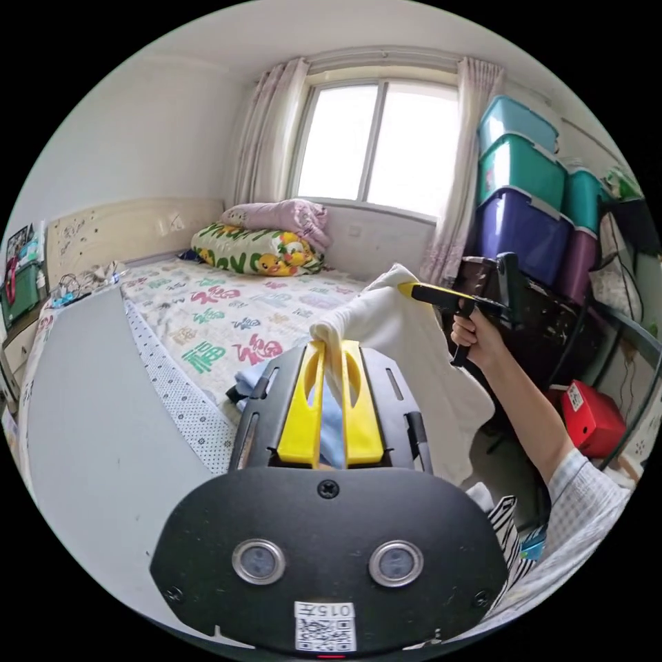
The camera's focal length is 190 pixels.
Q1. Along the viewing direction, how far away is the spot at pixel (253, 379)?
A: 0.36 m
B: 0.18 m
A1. A

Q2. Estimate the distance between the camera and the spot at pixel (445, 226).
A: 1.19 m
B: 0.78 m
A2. A

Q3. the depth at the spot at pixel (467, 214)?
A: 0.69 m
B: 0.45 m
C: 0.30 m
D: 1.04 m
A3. D

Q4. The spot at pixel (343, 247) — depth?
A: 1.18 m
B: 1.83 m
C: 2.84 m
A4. B

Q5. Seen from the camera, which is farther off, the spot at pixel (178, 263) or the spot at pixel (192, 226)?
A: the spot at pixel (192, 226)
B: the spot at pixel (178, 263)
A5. A

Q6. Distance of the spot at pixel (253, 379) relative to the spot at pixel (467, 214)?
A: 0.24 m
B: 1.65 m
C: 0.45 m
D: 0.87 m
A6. B

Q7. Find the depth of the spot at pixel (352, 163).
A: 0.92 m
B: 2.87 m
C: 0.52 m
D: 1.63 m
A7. D

